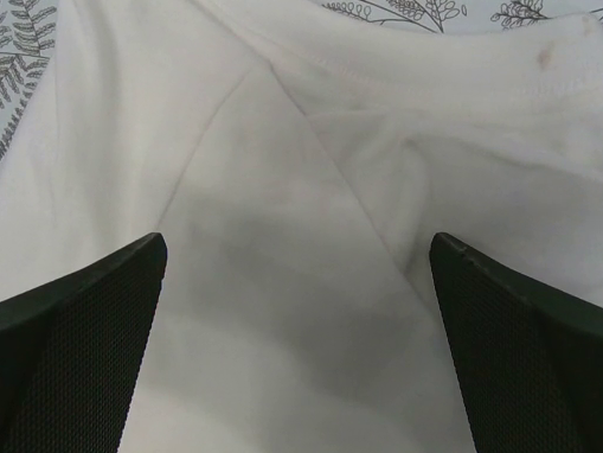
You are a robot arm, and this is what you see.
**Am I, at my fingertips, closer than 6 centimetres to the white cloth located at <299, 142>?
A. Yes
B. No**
A.

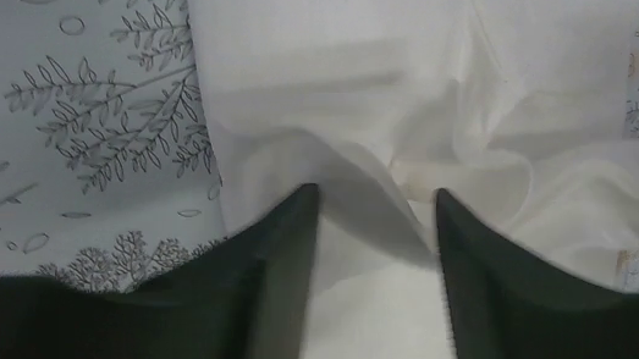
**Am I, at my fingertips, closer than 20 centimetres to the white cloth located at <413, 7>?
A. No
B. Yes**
B.

